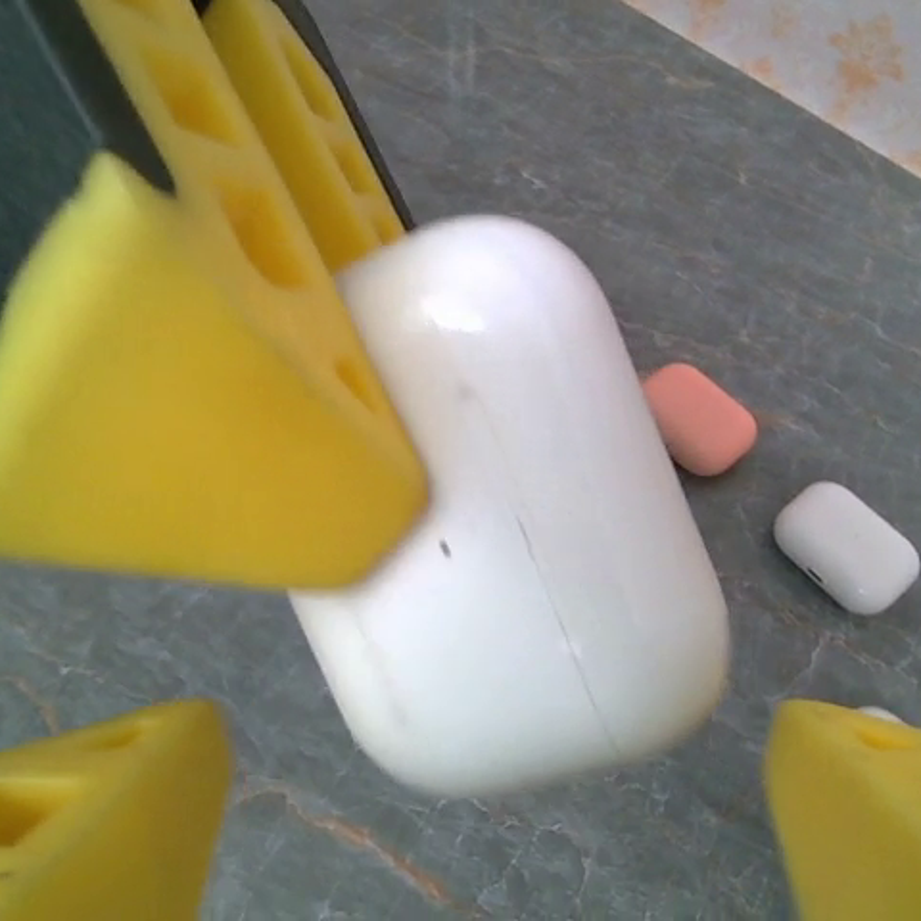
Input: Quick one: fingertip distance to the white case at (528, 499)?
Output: About 0.039 m.
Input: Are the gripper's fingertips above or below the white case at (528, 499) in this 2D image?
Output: Below.
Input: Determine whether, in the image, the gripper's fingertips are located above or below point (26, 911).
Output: Above.
